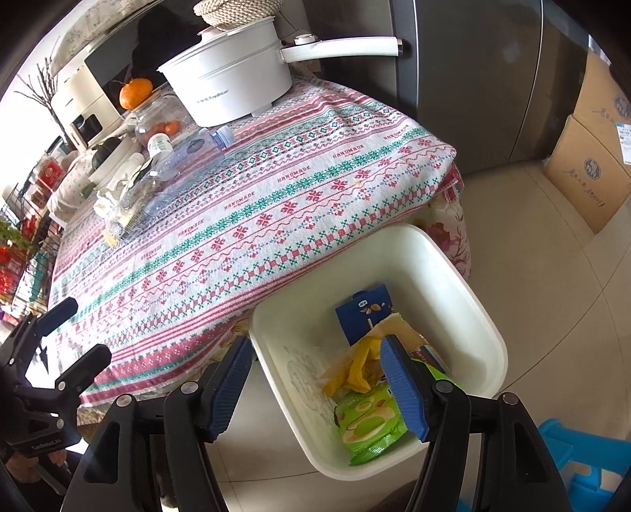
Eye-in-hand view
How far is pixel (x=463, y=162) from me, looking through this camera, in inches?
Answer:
Estimated at 19.4 in.
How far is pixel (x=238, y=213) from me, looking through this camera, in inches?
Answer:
Estimated at 10.0 in.
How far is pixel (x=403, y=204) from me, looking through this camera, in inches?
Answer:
Estimated at 8.7 in.
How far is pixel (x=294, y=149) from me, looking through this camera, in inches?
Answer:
Estimated at 11.1 in.
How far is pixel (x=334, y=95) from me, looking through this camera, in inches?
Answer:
Estimated at 13.1 in.
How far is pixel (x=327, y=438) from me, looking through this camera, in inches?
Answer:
Estimated at 8.9 in.
